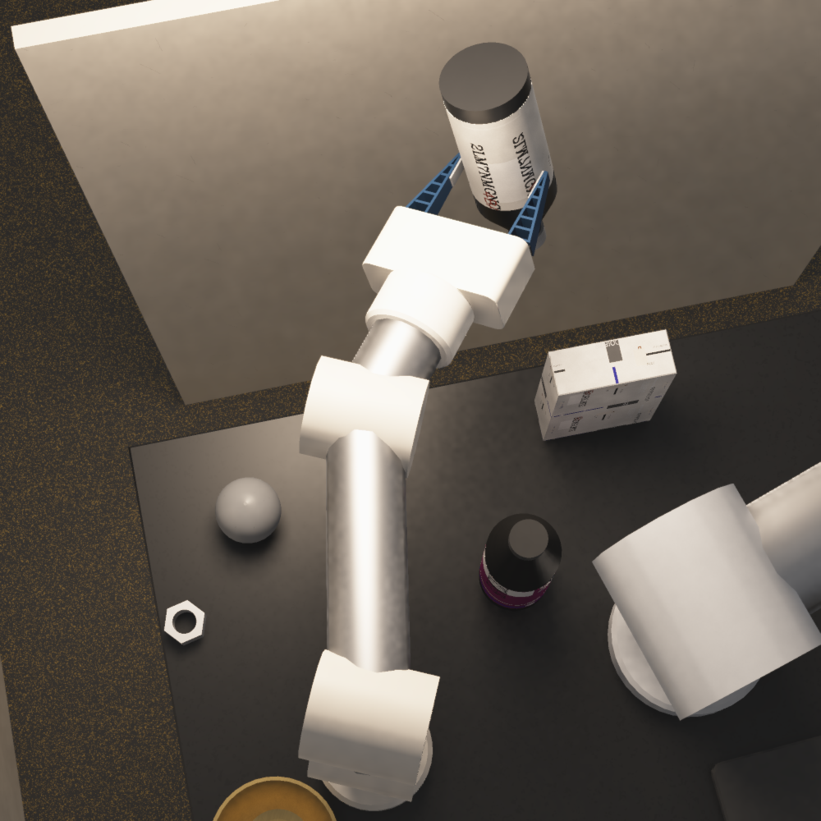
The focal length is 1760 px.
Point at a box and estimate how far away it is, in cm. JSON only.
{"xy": [603, 384], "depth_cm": 140.6}
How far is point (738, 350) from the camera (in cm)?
157.9
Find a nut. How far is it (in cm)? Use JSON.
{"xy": [180, 610], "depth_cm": 150.2}
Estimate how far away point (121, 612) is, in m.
2.431
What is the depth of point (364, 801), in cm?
144.6
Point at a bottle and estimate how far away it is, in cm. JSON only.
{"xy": [497, 130], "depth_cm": 131.3}
